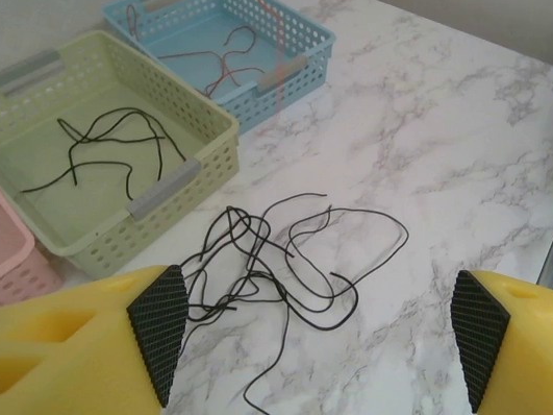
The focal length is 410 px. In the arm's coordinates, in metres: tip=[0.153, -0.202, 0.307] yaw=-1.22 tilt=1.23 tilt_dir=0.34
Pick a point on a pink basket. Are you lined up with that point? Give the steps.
Pink basket: pixel (20, 274)
Where the gripper would land if lowered vertically: below the picture
Error right in the picture ≈ -0.250 m
Error up in the picture ≈ 0.108 m
Picture right, in the arm's axes = (cos(yaw), sin(yaw)) = (cos(-1.22), sin(-1.22)) = (0.344, -0.939)
Picture up, in the arm's axes = (-sin(yaw), cos(yaw)) = (0.939, 0.344)
Move = error right · picture right + error up · picture up = -0.250 · (0.344, -0.939) + 0.108 · (0.939, 0.344) = (0.015, 0.272) m
New position = tip + move = (0.153, -0.202) + (0.015, 0.272) = (0.168, 0.070) m
Length of the move = √(0.015² + 0.272²) = 0.272 m
Lined up (within 0.02 m)? 0.272 ≥ 0.02, so no
